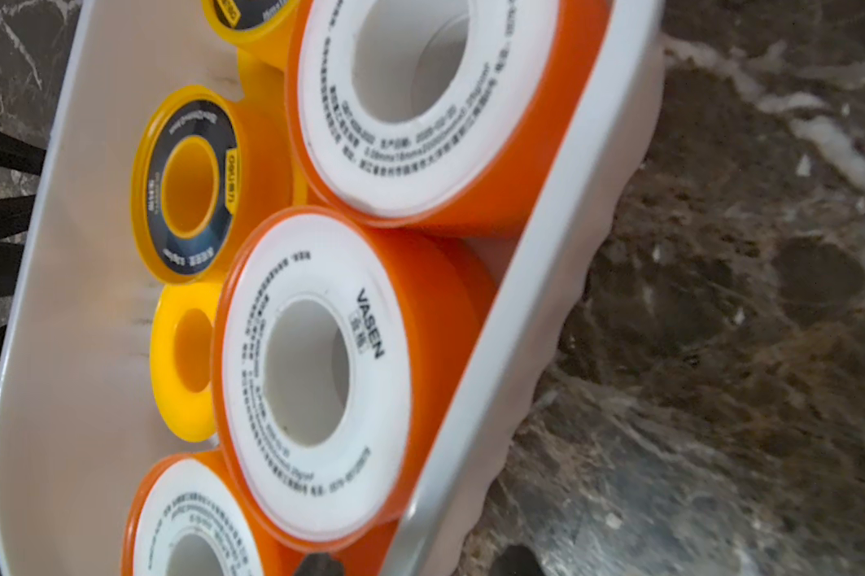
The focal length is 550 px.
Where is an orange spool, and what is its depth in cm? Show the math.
Pixel: (349, 311)
Opposite edges: (262, 524), (384, 230)
Size in the image = sqrt((384 - 262)**2 + (524 - 230)**2) = 318 px
Actual size ~ 7.2 cm
Distance = focal length * actual size / size in the image = 550 * 7.2 / 318 = 12.5 cm
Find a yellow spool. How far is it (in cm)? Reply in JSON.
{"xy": [186, 303], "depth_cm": 19.5}
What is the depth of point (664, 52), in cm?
13.5
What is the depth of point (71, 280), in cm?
19.3
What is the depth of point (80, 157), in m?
0.181
